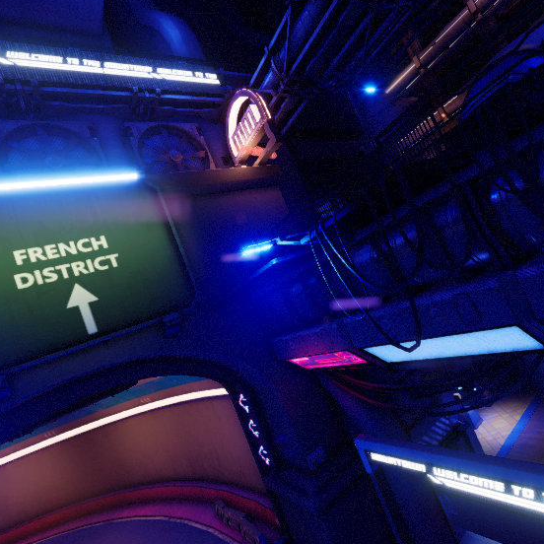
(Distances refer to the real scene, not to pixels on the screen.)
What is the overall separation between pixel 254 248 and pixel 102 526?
114ft

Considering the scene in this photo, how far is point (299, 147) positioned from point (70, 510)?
4137 centimetres

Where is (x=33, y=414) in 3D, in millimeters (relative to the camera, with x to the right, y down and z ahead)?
(-8571, 5141, 11797)

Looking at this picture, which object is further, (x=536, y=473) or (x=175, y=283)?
(x=175, y=283)

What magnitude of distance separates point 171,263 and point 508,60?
15.8 metres

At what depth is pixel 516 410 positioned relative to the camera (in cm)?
1858

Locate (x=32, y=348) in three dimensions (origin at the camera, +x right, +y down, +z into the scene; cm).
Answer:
(-711, 228, 978)

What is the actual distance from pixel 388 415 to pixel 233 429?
37.6 ft

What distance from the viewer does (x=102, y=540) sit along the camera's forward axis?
2589cm

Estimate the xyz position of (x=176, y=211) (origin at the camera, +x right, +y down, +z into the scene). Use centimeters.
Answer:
(-409, -262, 1399)

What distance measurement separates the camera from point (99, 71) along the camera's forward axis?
593 inches

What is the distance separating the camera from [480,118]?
3.45 metres

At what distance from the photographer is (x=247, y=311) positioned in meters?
14.1

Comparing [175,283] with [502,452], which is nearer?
[175,283]

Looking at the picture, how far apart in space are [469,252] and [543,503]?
474cm

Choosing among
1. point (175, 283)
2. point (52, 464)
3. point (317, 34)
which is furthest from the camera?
point (52, 464)

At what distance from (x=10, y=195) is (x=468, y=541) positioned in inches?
827

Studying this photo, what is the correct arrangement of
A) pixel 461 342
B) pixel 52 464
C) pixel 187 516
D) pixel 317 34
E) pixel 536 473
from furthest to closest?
pixel 52 464 → pixel 187 516 → pixel 317 34 → pixel 461 342 → pixel 536 473

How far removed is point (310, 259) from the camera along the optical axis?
10037 millimetres

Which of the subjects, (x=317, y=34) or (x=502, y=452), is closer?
(x=317, y=34)

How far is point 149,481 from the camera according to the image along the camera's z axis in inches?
1168

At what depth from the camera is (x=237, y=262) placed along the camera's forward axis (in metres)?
14.6

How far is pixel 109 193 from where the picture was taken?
1224cm
